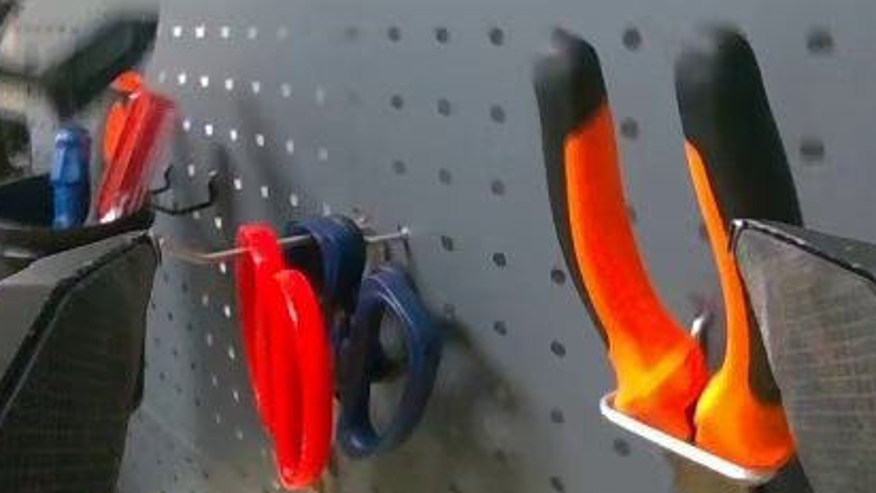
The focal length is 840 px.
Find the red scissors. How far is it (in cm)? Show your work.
Location: (285, 343)
Edges: (263, 225), (314, 484)
Apparent span = sqrt((314 - 263)^2 + (484 - 225)^2) = 264 px
Physical span: about 9.9 cm
Depth = focal length * physical span / apparent span = 840 * 9.9 / 264 = 31.5 cm
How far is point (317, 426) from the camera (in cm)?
30.2
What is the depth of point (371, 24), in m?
0.311
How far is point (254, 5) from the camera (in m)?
0.374
